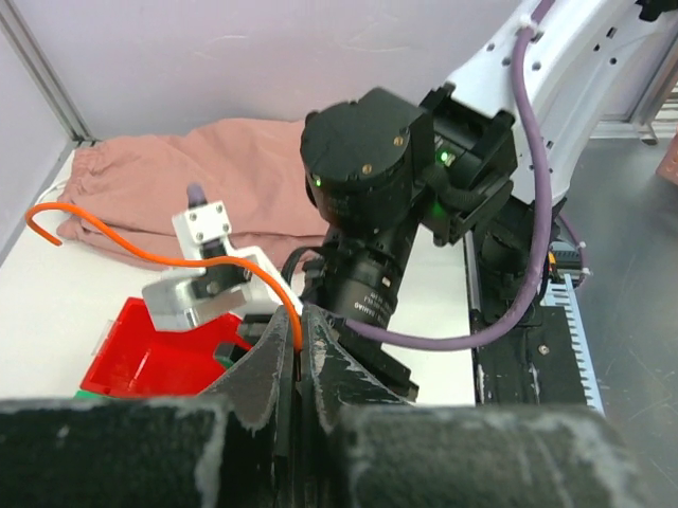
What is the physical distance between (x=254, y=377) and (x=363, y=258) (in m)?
0.19

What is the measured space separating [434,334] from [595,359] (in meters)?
0.18

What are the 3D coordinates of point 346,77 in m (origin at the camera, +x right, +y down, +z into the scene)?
(0.012, -0.295, 0.767)

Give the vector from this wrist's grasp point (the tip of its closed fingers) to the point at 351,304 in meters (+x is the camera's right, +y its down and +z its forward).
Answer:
(0.020, 0.010, 0.117)

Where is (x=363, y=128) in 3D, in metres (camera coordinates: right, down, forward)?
(0.012, -0.064, 0.234)

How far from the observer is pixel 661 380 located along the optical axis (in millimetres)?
534

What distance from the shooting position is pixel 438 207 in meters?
0.30

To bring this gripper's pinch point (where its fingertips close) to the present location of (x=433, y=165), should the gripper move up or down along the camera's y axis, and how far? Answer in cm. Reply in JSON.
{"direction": "up", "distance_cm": 7.2}

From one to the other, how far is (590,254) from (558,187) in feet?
0.67

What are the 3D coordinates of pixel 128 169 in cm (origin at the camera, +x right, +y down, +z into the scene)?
(-34.5, -13.8, 72.5)

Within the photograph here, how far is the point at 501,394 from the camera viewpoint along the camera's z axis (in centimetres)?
53.2

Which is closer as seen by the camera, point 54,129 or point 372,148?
point 372,148

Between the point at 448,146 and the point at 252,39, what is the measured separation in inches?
21.21

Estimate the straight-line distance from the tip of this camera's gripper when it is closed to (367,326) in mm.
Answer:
116

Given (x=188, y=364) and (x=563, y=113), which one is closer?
(x=563, y=113)

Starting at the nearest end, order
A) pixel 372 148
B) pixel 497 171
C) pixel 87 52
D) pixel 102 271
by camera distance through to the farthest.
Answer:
1. pixel 372 148
2. pixel 497 171
3. pixel 102 271
4. pixel 87 52

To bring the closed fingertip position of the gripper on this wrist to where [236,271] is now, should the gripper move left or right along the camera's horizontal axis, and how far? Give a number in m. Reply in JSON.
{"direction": "left", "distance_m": 0.037}

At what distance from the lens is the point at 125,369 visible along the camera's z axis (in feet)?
1.75

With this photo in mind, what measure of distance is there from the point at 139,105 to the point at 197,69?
0.15m

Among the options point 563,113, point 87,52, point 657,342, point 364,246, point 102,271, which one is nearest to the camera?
point 364,246

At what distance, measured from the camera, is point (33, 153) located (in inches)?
30.52

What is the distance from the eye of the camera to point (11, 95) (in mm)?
721

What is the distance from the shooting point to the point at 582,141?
0.45 m

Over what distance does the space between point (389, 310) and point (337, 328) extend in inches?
1.86

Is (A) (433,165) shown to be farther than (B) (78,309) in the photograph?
No

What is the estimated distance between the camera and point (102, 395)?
0.47 metres

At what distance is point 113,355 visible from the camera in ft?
1.68
